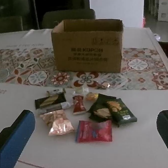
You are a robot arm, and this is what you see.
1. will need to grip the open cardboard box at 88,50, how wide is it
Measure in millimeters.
226 mm
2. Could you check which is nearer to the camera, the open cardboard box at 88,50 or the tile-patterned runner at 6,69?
the open cardboard box
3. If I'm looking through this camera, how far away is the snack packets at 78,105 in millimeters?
390 mm
